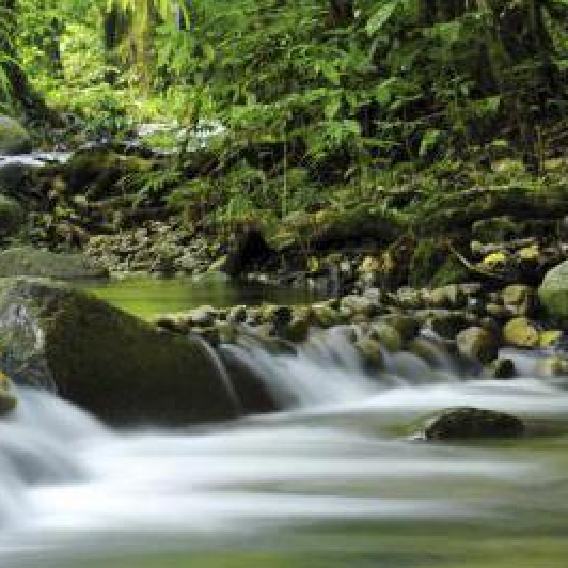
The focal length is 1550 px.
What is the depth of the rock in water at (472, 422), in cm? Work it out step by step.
Opposite edges: (419, 429), (525, 426)
True size ≈ 34.2 cm
Size in pixels = sqrt((525 - 419)^2 + (429 - 426)^2) = 106 px
Depth = focal length * true size / size in pixels = 1550 * 34.2 / 106 = 500.1 cm
